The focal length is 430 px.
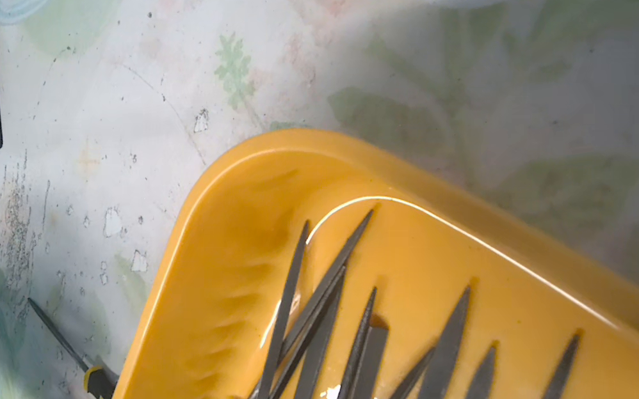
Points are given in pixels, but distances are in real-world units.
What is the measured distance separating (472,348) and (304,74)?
11.6cm

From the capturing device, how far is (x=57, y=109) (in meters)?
0.289

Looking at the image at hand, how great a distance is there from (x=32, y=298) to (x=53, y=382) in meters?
0.066

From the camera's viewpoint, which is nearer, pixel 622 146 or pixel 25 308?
pixel 622 146

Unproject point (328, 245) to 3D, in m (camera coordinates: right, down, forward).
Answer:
(0.002, 0.018, 0.184)

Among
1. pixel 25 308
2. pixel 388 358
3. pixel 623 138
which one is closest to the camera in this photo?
pixel 623 138

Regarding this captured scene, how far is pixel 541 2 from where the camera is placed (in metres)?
0.154

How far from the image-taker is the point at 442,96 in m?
0.168

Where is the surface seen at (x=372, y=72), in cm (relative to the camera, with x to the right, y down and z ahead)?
(1.9, -4.6, 17.9)

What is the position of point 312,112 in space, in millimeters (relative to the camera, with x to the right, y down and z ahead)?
(-4, -35, 191)

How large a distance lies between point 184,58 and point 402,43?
11.6 cm

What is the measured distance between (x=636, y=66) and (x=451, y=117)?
47 millimetres

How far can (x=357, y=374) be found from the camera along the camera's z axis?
178mm

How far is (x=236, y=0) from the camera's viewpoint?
20.7 centimetres

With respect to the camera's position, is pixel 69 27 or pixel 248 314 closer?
pixel 248 314

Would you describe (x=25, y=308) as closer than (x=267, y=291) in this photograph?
No

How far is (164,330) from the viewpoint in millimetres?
156

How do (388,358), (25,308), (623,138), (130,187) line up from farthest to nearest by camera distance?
(25,308), (130,187), (388,358), (623,138)

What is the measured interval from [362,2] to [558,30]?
0.211 feet

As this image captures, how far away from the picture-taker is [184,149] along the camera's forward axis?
0.747 feet

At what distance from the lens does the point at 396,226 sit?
0.564ft

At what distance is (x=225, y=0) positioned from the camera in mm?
210

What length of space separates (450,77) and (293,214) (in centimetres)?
7.2
